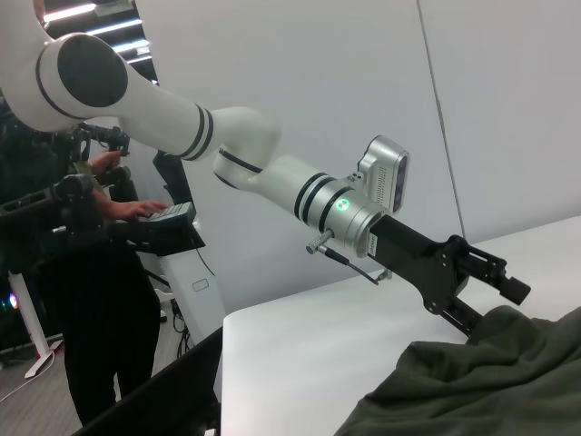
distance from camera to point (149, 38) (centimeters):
78.9
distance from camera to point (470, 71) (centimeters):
83.8
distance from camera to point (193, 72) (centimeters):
80.0
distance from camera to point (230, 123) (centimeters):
61.3
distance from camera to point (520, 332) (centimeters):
49.0
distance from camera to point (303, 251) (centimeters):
86.4
